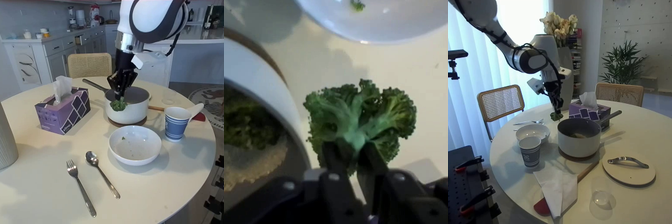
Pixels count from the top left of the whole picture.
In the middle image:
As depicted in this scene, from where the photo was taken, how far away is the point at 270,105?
0.195 meters

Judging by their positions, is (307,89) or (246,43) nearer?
(246,43)

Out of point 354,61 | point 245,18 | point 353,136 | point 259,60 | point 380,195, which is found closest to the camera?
point 380,195

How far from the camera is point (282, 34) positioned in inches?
11.60

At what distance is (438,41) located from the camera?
333 mm

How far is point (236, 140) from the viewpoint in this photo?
0.919 ft

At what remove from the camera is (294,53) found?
1.002 ft

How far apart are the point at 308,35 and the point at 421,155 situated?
0.204 meters

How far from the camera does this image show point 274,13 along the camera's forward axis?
0.932ft

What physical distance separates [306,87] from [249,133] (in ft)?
0.260

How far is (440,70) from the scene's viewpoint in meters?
0.349

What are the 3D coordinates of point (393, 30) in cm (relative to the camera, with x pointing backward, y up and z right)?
(-27.3, 6.6, 4.5)

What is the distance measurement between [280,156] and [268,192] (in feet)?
0.733

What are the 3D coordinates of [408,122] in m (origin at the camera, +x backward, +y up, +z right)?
(-0.186, -0.006, 0.039)

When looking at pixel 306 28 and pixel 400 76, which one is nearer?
pixel 306 28

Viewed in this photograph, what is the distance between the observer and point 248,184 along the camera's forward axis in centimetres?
34.1

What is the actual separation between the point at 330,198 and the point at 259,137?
0.625 feet
